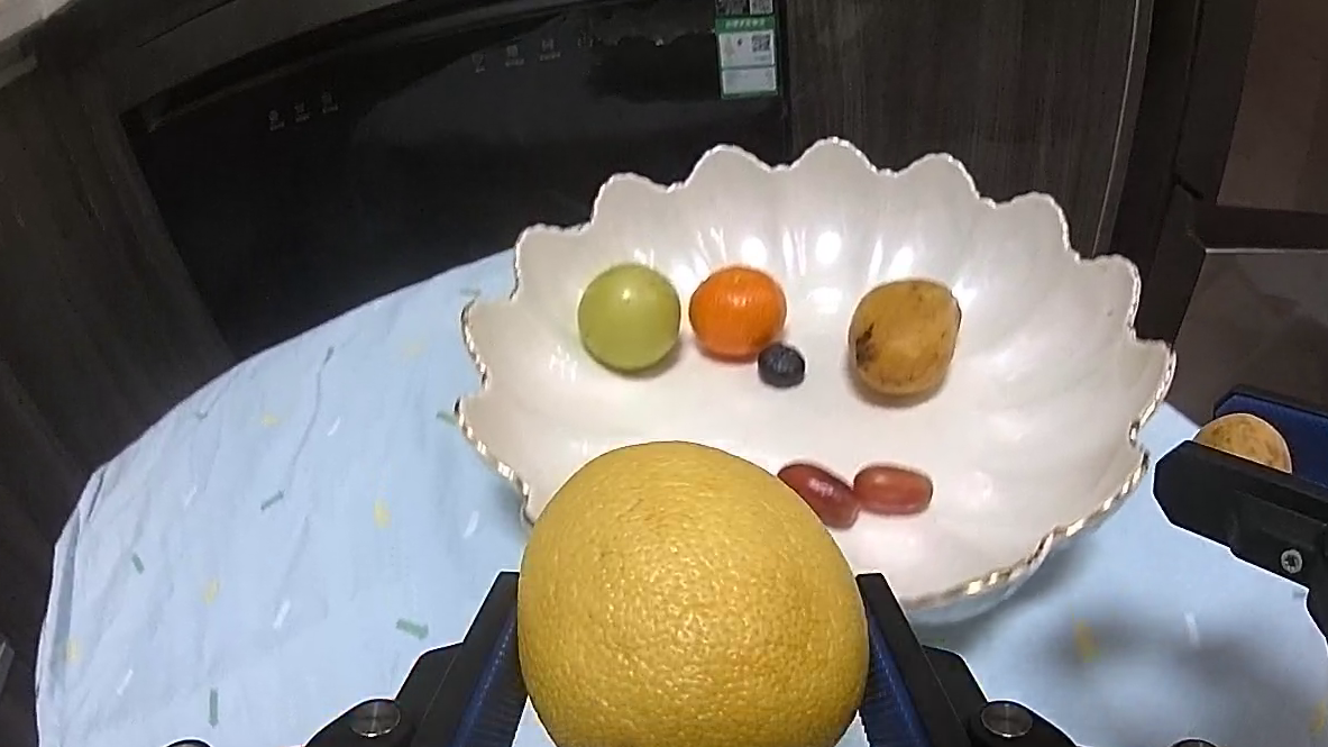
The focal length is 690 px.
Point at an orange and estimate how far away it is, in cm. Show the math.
Pixel: (738, 309)
Edge pixels: (688, 312), (786, 312)
Apparent size = 786 − 688 = 98 px
Real size ≈ 4.5 cm
Depth = focal length × real size / apparent size = 690 × 4.5 / 98 = 31.7 cm
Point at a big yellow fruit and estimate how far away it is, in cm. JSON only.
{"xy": [687, 608], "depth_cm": 8.2}
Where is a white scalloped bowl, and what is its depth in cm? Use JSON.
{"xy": [1031, 451], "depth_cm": 26.2}
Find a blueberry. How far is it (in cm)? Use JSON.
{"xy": [781, 364], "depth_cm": 30.7}
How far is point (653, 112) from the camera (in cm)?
50.2
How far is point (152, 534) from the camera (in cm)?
28.4
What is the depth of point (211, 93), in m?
0.440
